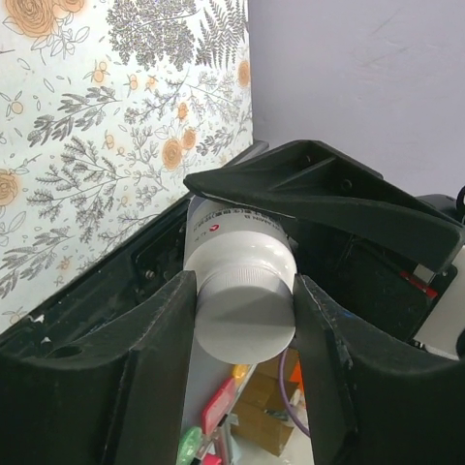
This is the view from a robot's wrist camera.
**Question:** How wide should I open the fingers to get around the cap at (246, 314) in millimeters?
**Answer:** Edge to edge, the cap at (246, 314) spans 25 mm.

**Question:** Find the distance between the white pill bottle at (237, 249) and the camera. [millimeters]
**Answer:** The white pill bottle at (237, 249) has a depth from the camera of 150 mm.

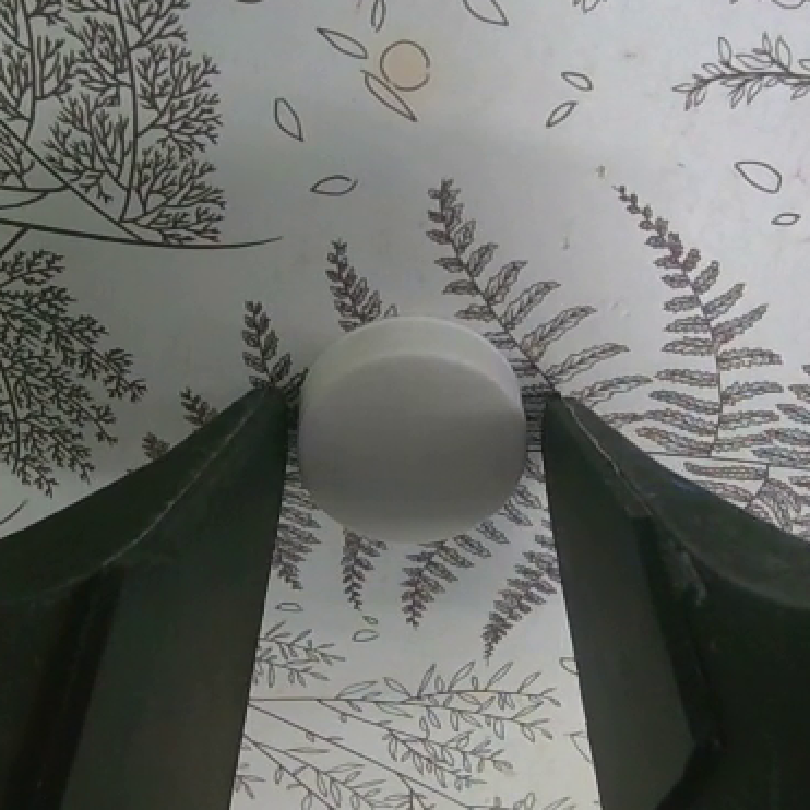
**Question:** How wide should I open the fingers to get around the round white cap at (411, 418) in millimeters?
**Answer:** Edge to edge, the round white cap at (411, 418) spans 37 mm.

**Question:** Find the distance between the round white cap at (411, 418) and the camera. [millimeters]
**Answer:** The round white cap at (411, 418) has a depth from the camera of 139 mm.

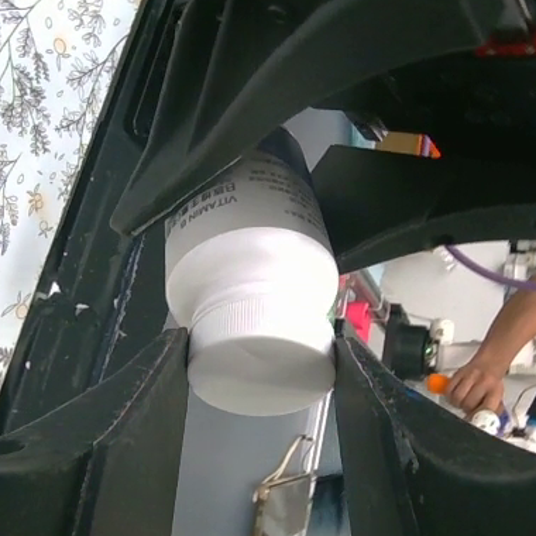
**Question:** How wide should I open the fingers to get around the white pill bottle at (251, 268) in millimeters?
**Answer:** Edge to edge, the white pill bottle at (251, 268) spans 48 mm.

**Question:** Find the distance between the white pill bottle at (251, 268) and the camera. [millimeters]
**Answer:** The white pill bottle at (251, 268) has a depth from the camera of 142 mm.

